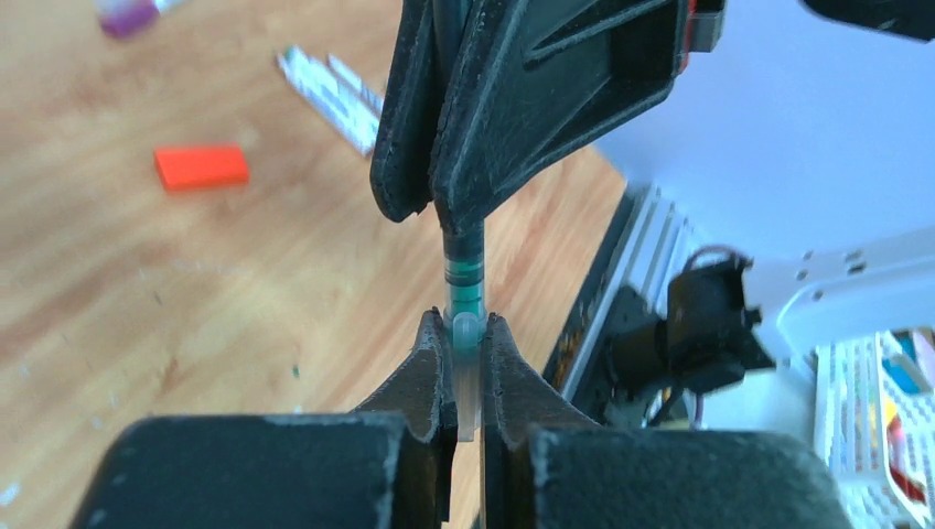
I need the width of the orange-red block at (x=196, y=168). Give it in millimeters. Return JSON.
=> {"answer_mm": 29}
What's the camera depth reading for the orange-red block at (x=196, y=168)? Give it in millimeters. Return JSON.
=> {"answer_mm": 301}
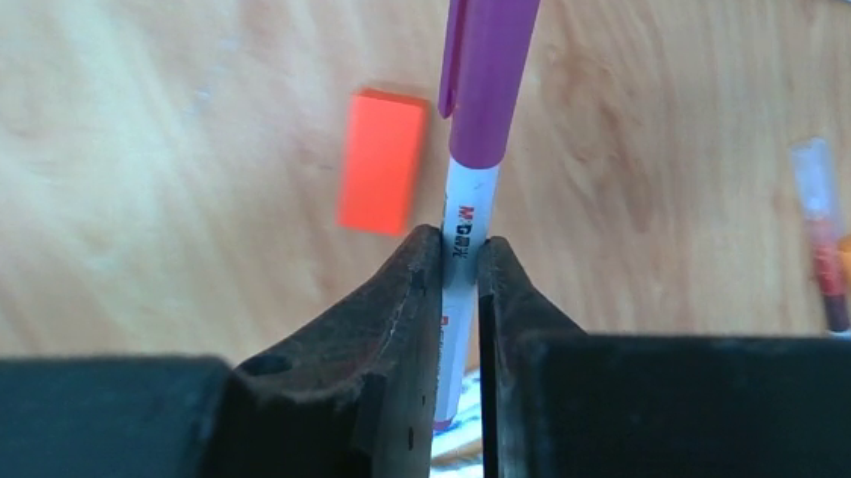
What's the camera depth reading for the orange-red block at (x=386, y=115)? Give it in millimeters. Return JSON.
=> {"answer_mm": 227}
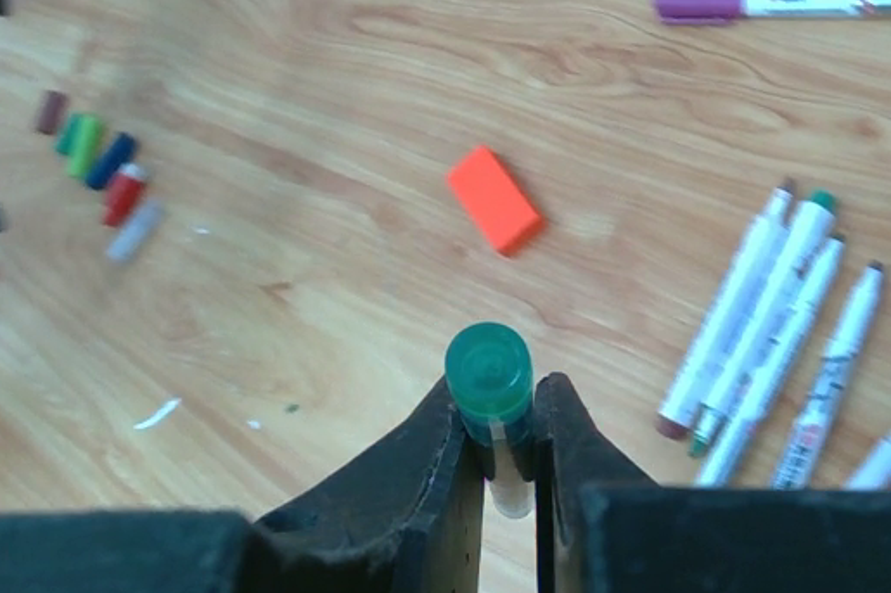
What's the camera depth reading for the orange-red block at (x=500, y=210)? Give it in millimeters. Return JSON.
=> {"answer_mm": 333}
